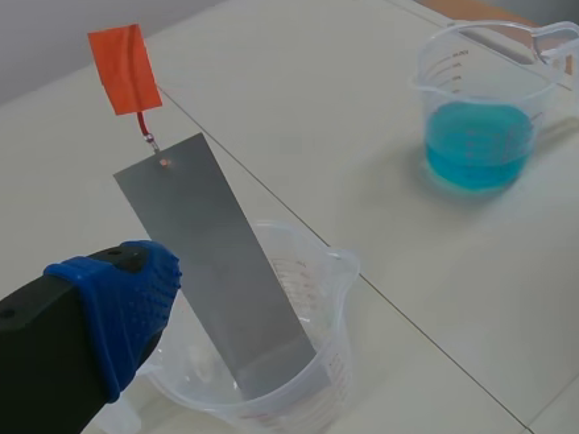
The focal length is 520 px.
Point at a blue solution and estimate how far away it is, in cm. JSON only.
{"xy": [479, 145], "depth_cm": 34.4}
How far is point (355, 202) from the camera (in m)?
0.378
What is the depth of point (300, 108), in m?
0.454
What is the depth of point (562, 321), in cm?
30.1
